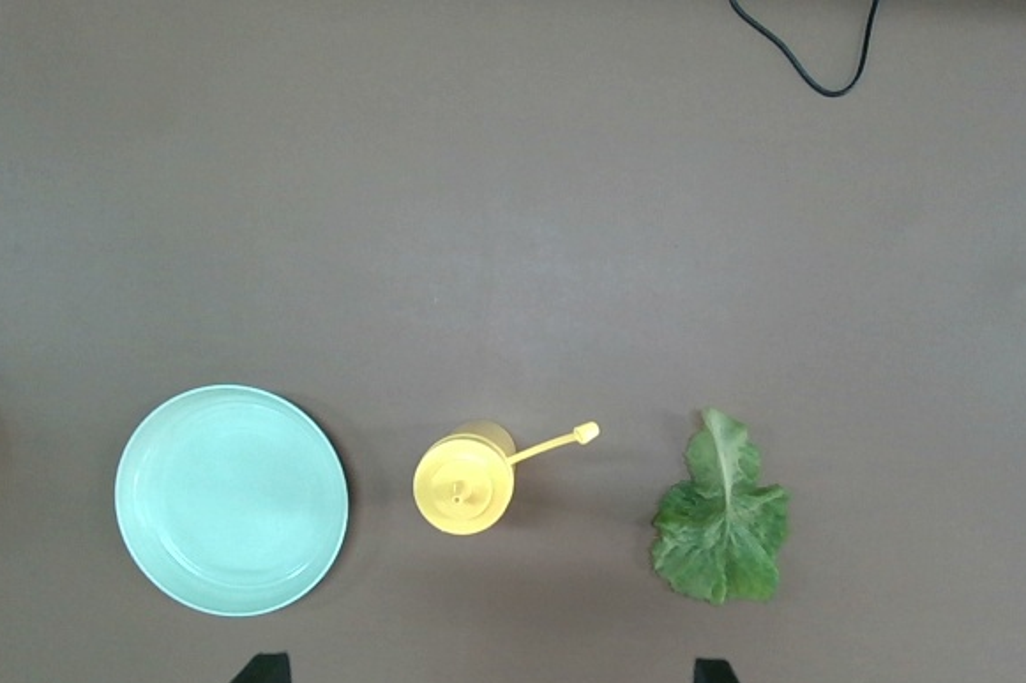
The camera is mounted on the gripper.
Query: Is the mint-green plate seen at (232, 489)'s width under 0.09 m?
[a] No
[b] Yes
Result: [a] No
